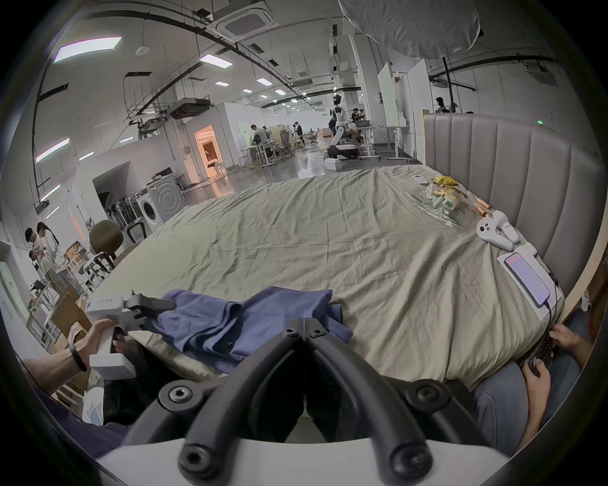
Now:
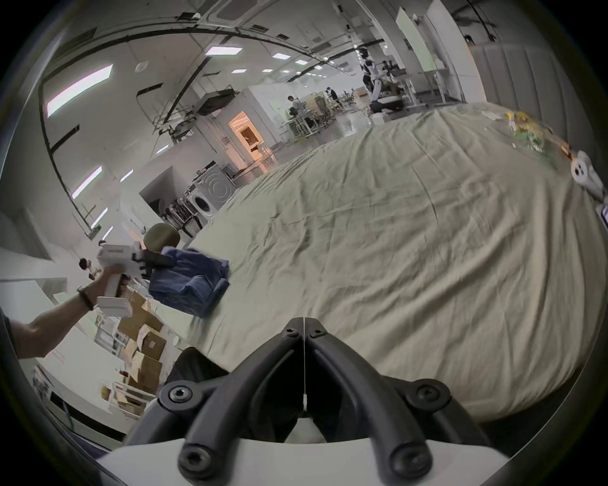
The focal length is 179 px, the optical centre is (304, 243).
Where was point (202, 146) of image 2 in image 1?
[163, 149]
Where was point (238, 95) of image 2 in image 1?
[213, 108]
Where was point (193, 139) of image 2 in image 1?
[157, 139]
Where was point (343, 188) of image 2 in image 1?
[270, 229]
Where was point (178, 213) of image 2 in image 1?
[123, 212]
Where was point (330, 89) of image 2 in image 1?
[297, 124]
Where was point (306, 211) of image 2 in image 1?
[239, 243]
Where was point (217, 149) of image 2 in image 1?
[176, 156]
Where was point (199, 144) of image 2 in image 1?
[162, 146]
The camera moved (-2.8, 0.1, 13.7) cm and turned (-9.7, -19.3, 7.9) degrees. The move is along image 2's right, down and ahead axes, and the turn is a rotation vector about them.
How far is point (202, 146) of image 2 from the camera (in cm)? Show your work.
Match in image 1: (163, 149)
Lens distortion: too large to triangulate
Estimated depth ≈ 628.0 cm
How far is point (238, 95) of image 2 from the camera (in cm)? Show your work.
Match in image 1: (213, 108)
Lens distortion: too large to triangulate
Estimated depth ≈ 530.7 cm
